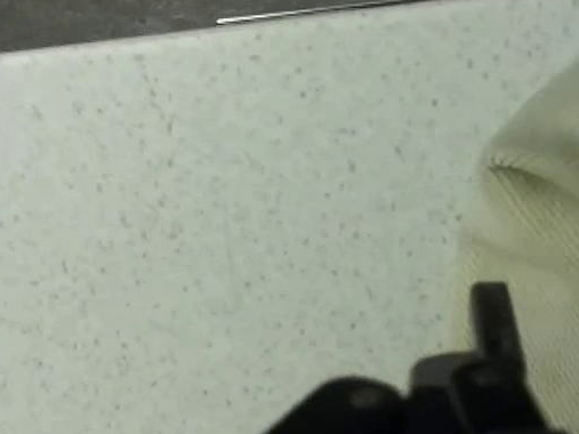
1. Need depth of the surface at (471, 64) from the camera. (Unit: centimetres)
25.9 centimetres
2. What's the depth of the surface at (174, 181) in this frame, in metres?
0.310 metres
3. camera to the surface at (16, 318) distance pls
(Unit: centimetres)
35.0 centimetres
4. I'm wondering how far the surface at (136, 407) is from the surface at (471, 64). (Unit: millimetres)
184 millimetres
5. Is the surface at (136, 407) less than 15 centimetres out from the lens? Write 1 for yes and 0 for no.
0
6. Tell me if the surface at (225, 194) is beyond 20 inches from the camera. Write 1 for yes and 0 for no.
0
